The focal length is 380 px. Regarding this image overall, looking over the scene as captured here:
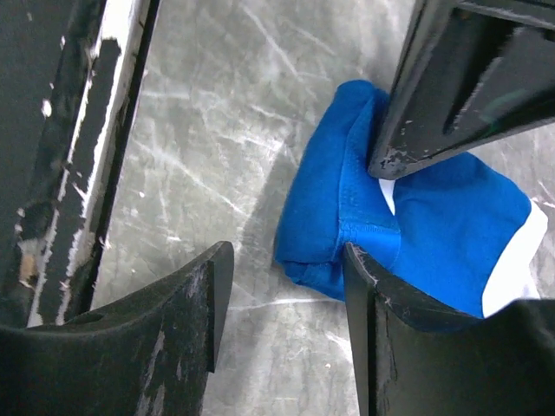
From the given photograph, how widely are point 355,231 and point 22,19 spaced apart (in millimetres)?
139

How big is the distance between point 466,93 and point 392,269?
0.279 feet

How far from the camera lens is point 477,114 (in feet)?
0.437

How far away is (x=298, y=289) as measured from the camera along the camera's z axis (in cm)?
17.6

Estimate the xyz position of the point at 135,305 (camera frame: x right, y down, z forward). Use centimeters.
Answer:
(-3.3, 2.3, 9.1)

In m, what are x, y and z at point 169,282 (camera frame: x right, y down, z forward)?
(-0.030, 0.021, 0.107)

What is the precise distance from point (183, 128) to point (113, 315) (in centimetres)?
8.9

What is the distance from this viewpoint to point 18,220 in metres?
0.133

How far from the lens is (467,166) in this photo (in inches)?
7.44

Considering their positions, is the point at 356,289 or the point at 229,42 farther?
the point at 229,42

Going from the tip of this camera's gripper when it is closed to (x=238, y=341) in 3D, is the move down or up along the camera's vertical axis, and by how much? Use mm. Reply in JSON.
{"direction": "down", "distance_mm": 40}

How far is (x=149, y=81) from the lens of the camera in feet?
0.486

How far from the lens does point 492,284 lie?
0.195 meters

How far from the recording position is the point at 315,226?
148mm

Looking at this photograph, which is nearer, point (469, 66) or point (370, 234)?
point (469, 66)

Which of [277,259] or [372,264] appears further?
[277,259]

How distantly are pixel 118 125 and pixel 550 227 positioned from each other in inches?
10.83

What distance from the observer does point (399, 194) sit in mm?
181

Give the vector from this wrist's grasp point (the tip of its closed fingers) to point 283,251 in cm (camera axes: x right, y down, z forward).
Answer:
(-0.2, 0.0, 0.6)

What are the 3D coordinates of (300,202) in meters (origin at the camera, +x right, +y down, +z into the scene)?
(0.010, -0.002, 0.154)

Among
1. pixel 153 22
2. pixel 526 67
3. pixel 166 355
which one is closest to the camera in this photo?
pixel 166 355

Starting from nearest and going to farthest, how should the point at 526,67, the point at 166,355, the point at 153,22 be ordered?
the point at 166,355 → the point at 526,67 → the point at 153,22

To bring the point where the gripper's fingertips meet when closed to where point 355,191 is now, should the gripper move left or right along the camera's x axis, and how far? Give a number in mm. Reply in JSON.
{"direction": "right", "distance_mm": 28}

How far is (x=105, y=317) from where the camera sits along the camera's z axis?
0.082 meters

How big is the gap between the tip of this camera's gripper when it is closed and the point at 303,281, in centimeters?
1.7

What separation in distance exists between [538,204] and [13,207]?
288 mm

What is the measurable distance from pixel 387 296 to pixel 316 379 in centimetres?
11.0
